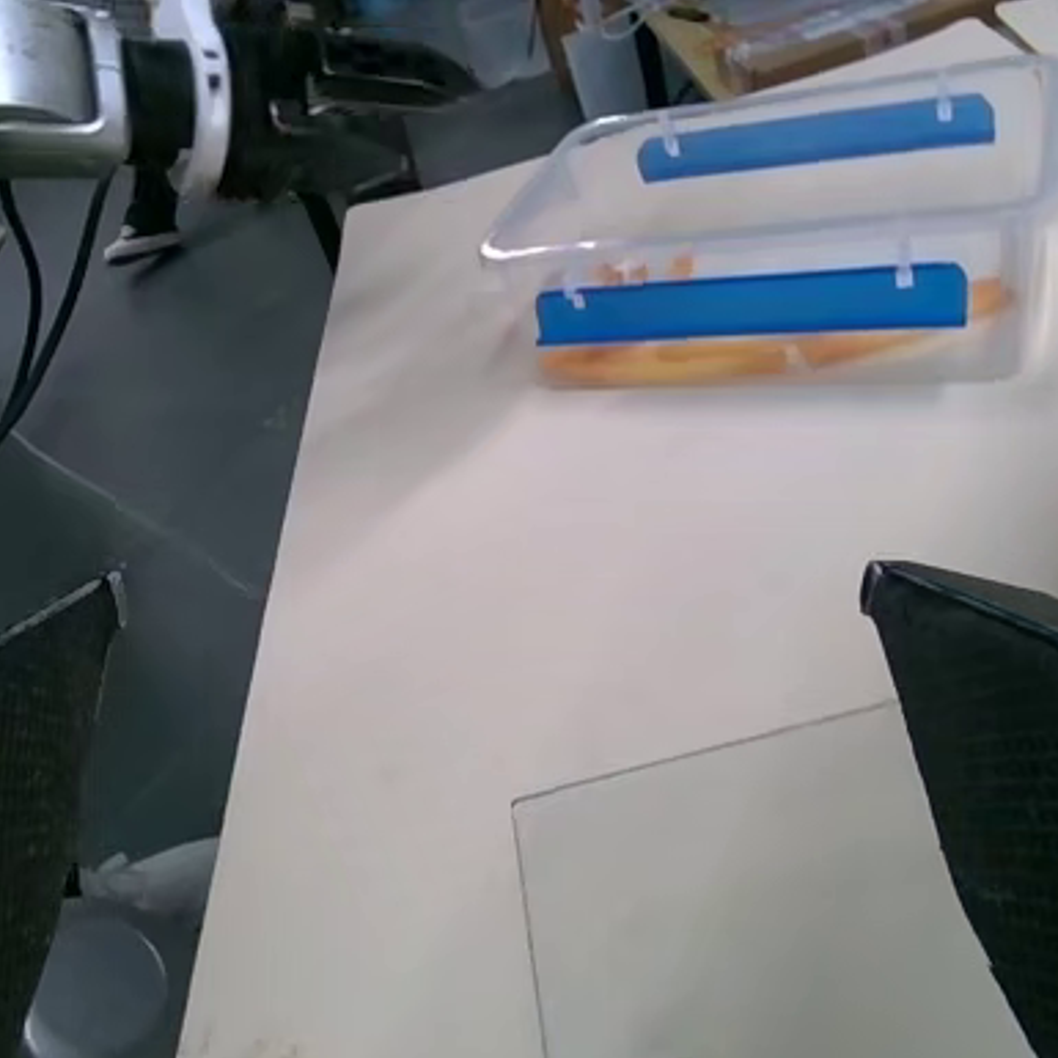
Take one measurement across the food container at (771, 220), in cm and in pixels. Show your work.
Actual size ≈ 19.2 cm
Edges: (495, 223), (1045, 219)
Size in pixels = √((1045 − 495)² + (223 − 219)²) = 550 px
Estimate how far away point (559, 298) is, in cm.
39.4
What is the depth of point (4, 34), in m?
0.37
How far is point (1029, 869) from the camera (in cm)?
7.6
